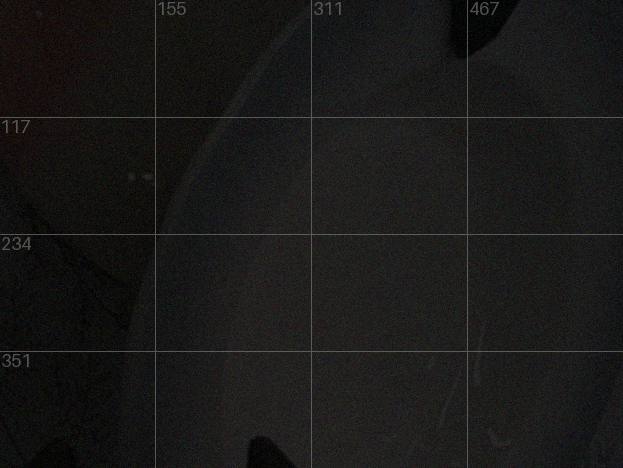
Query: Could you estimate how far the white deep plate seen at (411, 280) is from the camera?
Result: around 25.3 centimeters
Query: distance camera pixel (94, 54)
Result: around 30.0 centimeters
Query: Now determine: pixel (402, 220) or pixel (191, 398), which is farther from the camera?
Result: pixel (402, 220)
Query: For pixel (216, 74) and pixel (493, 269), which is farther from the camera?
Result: pixel (216, 74)
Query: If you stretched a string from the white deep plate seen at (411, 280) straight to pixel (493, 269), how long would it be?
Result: around 3.4 centimeters
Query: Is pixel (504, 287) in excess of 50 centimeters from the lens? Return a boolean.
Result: false
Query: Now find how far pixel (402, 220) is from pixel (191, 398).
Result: around 9.6 centimeters
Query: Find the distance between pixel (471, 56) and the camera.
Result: around 22.5 centimeters
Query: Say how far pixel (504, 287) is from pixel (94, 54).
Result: around 15.5 centimeters
